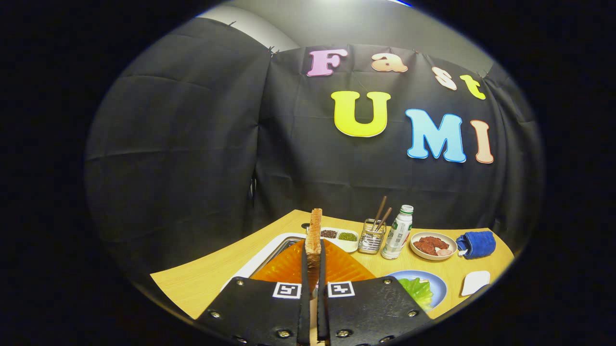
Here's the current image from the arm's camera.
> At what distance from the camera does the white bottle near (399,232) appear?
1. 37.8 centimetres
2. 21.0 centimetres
1. 37.8 centimetres
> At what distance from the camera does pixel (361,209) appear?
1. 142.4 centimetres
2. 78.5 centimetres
2. 78.5 centimetres
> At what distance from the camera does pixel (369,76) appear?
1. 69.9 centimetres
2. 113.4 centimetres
1. 69.9 centimetres
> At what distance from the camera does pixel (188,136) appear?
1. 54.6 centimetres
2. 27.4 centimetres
1. 54.6 centimetres
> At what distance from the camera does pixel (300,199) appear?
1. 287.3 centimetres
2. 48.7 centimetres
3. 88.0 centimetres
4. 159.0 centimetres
3. 88.0 centimetres
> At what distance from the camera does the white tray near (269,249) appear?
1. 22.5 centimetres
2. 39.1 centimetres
1. 22.5 centimetres
